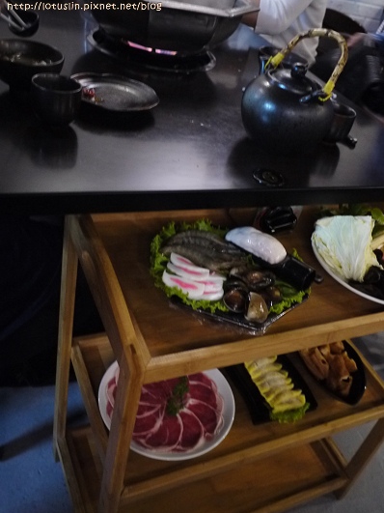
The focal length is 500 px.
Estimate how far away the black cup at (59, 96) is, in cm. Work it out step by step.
Edges: (56, 74), (56, 127)
True size: about 8.5 cm
Size in pixels = 127 - 74 = 53 px
Distance from the camera = focal length * true size / size in pixels = 500 * 8.5 / 53 = 80.2 cm
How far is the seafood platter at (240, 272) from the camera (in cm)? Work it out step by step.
Edges: (151, 242), (300, 303)
True size: about 25.2 cm
Size in pixels = sqrt((300 - 151)^2 + (303 - 242)^2) = 161 px
Distance from the camera = focal length * true size / size in pixels = 500 * 25.2 / 161 = 78.3 cm
